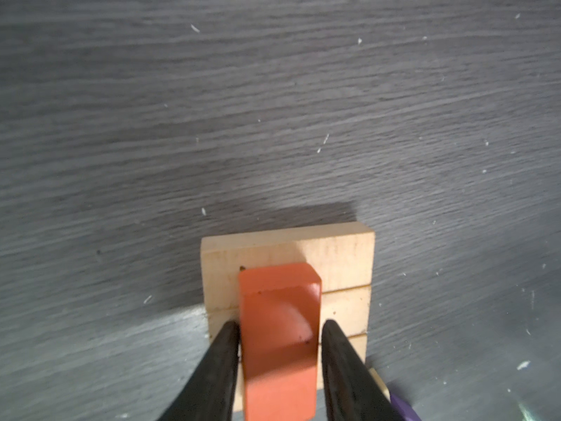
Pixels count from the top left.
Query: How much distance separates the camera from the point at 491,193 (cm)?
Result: Maybe 14.1 cm.
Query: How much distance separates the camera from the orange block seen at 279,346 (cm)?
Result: Maybe 8.3 cm.
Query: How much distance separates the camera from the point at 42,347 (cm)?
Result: Maybe 9.4 cm.
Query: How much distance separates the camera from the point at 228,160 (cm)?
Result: Maybe 9.6 cm.
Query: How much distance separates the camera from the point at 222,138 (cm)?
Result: Maybe 9.4 cm.
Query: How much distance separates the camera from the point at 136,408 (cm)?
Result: Maybe 11.1 cm.
